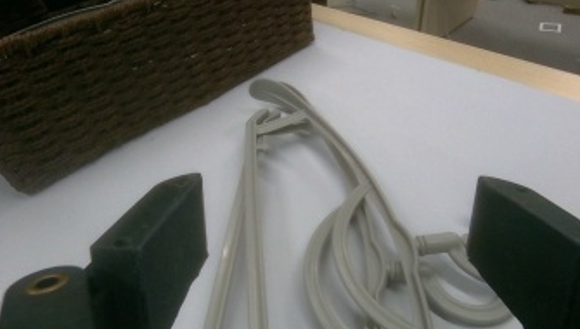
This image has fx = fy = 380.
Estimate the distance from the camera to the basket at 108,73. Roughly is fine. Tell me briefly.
The depth is 33 centimeters.
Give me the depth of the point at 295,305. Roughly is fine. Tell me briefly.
Roughly 23 centimeters from the viewpoint.
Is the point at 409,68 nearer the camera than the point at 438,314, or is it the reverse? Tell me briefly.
The point at 438,314 is nearer the lens.
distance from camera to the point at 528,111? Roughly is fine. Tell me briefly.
Its depth is about 35 centimeters.
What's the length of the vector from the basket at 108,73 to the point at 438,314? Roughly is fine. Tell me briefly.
roughly 32 centimeters
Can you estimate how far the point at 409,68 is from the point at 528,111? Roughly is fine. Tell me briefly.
14 centimeters or so.
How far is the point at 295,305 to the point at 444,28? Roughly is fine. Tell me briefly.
My estimate is 190 centimeters.
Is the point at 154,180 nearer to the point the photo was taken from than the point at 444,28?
yep
